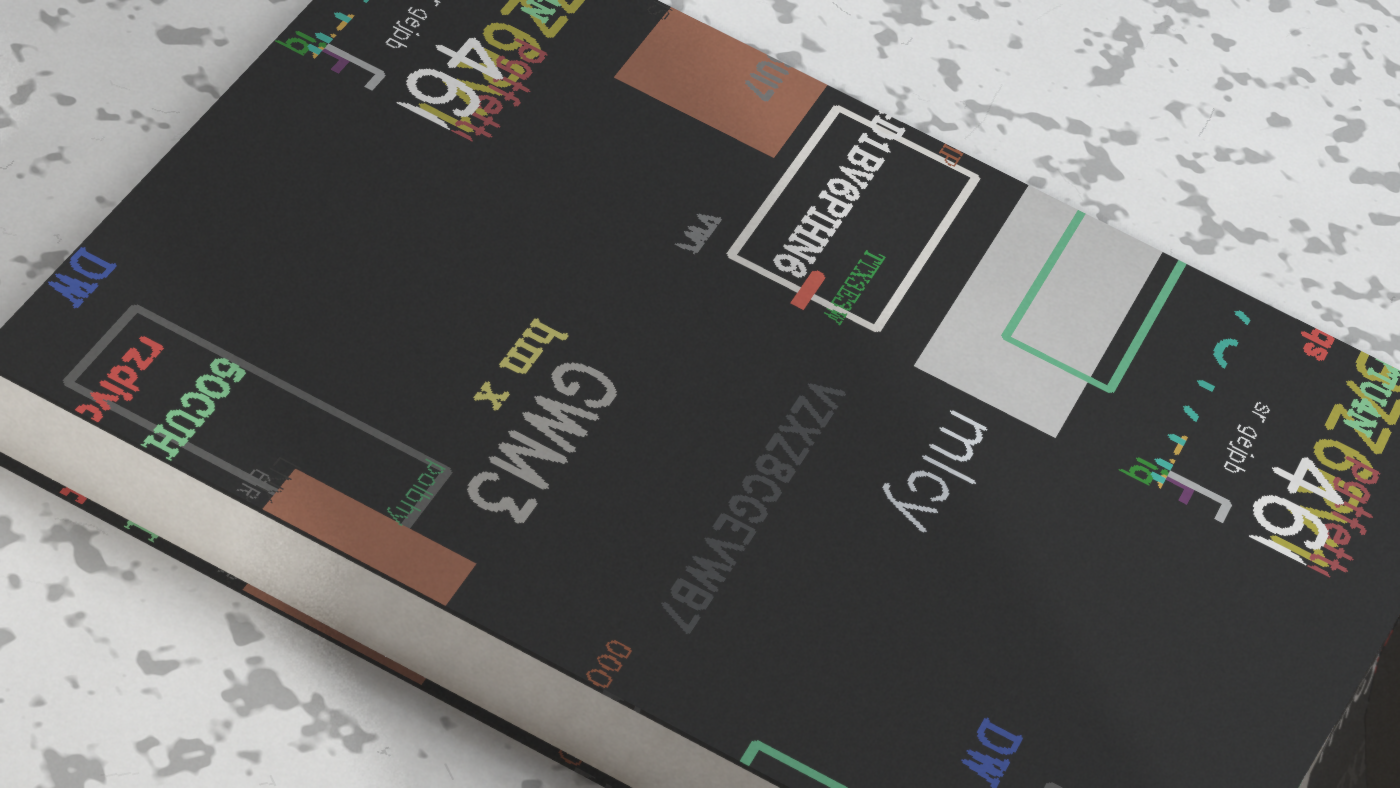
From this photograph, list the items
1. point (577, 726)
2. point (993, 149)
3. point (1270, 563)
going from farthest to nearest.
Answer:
point (993, 149) > point (1270, 563) > point (577, 726)

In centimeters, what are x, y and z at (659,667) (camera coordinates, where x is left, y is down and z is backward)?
(0.6, 3.7, -50.9)

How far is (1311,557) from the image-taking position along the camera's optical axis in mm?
555

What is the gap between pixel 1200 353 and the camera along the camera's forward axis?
581mm

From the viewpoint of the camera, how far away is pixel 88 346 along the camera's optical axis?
1.717ft

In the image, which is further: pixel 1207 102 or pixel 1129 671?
pixel 1207 102

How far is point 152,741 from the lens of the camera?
0.502m

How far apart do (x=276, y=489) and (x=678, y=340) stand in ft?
0.234

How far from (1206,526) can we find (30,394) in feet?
0.569

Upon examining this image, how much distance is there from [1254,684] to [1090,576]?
0.093 ft

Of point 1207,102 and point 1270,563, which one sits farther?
point 1207,102

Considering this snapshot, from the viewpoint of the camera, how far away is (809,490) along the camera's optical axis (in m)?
0.539

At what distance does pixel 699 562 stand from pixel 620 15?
11.6 centimetres

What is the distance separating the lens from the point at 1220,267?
0.625 m

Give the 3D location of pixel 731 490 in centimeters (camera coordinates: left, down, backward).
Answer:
(-0.5, 1.4, -53.5)

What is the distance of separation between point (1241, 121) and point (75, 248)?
0.212 m

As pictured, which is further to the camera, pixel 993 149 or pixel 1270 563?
pixel 993 149

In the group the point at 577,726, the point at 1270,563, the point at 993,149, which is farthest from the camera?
the point at 993,149

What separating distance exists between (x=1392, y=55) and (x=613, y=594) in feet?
0.758

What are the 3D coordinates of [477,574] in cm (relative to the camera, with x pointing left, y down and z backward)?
(3.1, 2.5, -51.2)

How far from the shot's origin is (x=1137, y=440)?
22.18 inches

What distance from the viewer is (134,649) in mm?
512

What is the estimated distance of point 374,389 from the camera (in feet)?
1.743
